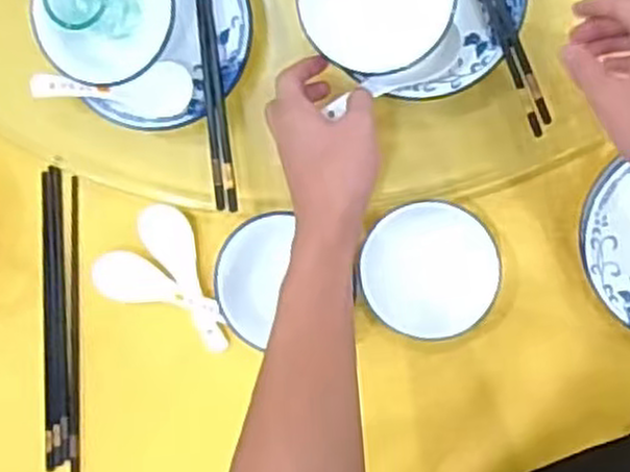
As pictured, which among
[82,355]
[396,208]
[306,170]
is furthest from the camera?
[82,355]

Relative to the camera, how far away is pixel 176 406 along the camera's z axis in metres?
0.79

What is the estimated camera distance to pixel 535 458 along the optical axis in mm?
683

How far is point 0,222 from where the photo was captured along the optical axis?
30.14 inches

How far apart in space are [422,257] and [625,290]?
164mm

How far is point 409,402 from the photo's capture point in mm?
713

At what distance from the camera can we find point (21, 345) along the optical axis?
0.76m

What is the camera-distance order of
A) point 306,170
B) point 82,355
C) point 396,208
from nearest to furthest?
point 306,170, point 396,208, point 82,355

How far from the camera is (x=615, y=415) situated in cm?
66.6

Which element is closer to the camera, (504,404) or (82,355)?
(504,404)

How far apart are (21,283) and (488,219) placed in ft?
1.38

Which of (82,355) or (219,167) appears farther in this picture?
(82,355)

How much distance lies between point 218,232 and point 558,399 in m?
0.32

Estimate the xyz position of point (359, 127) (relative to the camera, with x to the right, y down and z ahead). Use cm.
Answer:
(3.2, -7.6, 57.2)

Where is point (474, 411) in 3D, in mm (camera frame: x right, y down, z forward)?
(137, 149, 697)

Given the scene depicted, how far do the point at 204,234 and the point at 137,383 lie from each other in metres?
0.17

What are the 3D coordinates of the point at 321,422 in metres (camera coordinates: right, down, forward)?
(0.005, 0.104, 0.462)

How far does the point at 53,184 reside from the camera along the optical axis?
29.70 inches

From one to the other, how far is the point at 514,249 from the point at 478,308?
6.5 centimetres

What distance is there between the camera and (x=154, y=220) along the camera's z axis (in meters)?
0.72

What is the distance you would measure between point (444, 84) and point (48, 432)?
46.8 centimetres

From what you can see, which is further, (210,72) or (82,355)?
(82,355)

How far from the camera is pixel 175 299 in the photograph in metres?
0.72
